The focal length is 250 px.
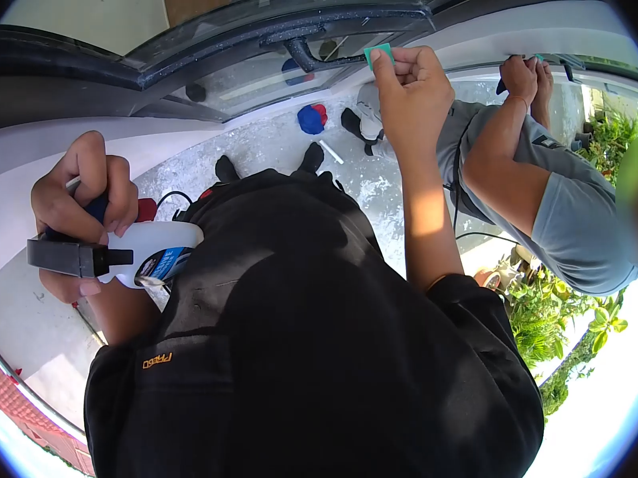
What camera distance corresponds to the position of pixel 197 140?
1029 millimetres

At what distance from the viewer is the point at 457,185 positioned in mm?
485

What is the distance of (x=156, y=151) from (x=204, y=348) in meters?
1.228

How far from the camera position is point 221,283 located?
23.9cm

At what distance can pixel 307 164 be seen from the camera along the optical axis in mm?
1190

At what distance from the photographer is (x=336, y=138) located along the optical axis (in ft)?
3.923

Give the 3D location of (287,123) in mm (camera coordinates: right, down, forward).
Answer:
(-153, -571, 1119)

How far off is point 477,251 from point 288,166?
5.535 ft

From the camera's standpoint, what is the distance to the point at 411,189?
260 mm

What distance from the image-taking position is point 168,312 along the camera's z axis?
0.769 feet

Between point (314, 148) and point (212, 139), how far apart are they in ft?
1.701

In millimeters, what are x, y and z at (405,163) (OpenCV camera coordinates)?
(92, -80, 241)

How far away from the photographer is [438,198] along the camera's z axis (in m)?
0.256

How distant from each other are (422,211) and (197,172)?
1168 mm

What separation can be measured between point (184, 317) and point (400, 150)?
0.889ft

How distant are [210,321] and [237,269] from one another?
67mm

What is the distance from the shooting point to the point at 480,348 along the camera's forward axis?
0.606 ft

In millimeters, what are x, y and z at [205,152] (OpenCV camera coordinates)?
(-565, -432, 1080)
